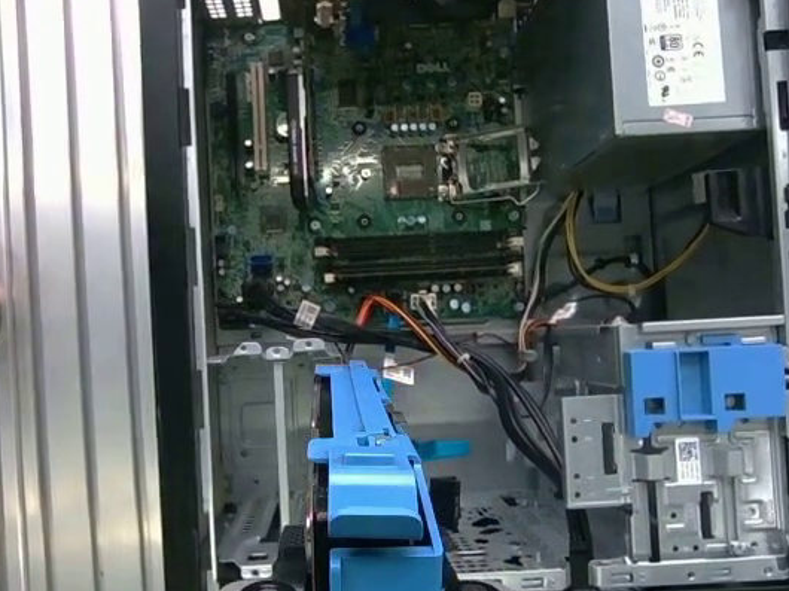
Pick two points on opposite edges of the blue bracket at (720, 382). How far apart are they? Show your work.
Actual size ≈ 8.3 cm
Edge pixels: (626, 390), (783, 377)
Size in pixels = √((783 - 626)² + (390 - 377)²) = 158 px
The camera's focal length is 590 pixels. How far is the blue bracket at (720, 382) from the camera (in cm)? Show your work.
Depth = focal length · actual size / size in pixels = 590 · 8.3 / 158 = 31.0 cm
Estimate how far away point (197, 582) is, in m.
0.307
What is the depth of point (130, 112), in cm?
49.1
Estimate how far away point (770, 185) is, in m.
0.317
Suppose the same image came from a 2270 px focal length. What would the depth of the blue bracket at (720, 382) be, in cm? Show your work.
Depth = focal length · actual size / size in pixels = 2270 · 8.3 / 158 = 119.2 cm
